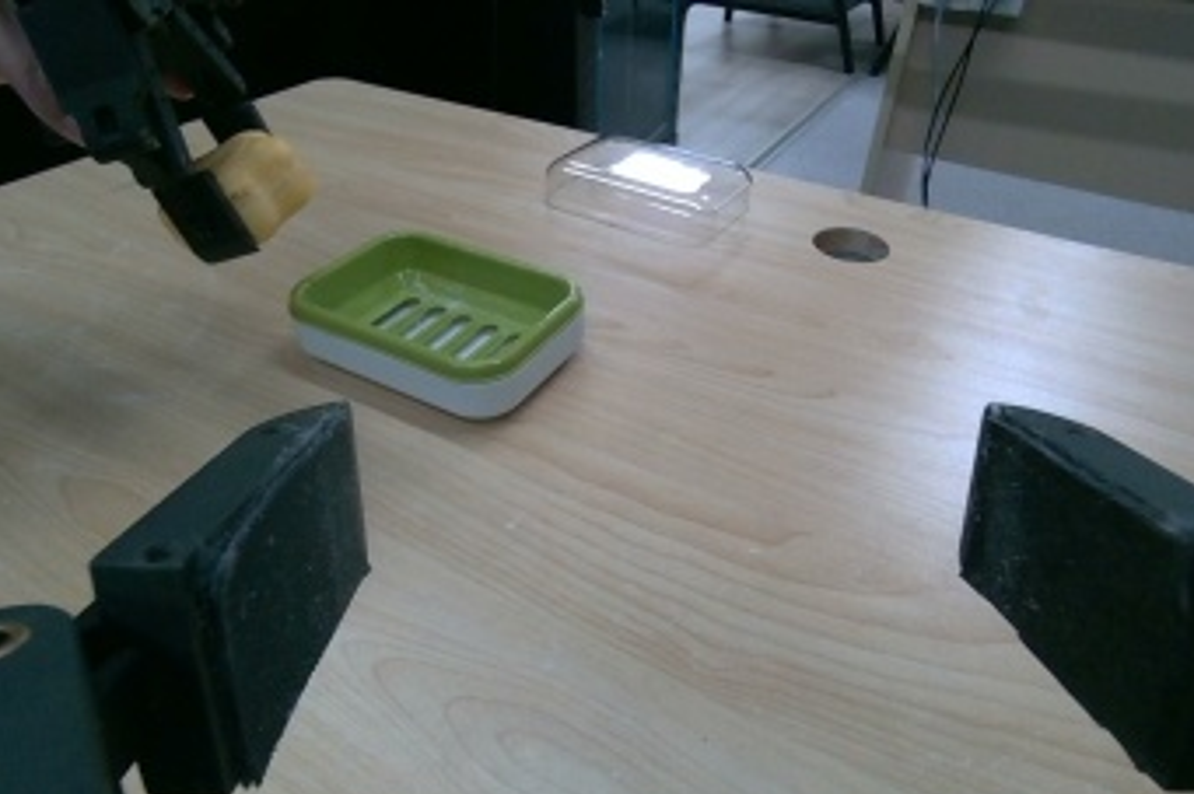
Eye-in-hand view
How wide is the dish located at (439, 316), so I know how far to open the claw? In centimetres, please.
Just about 13.6 centimetres.
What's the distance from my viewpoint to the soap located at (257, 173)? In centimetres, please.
The depth is 32.4 centimetres.
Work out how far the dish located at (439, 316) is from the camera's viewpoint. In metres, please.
About 0.407 metres from the camera.
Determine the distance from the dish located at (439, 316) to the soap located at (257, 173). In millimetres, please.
Close to 114 millimetres.
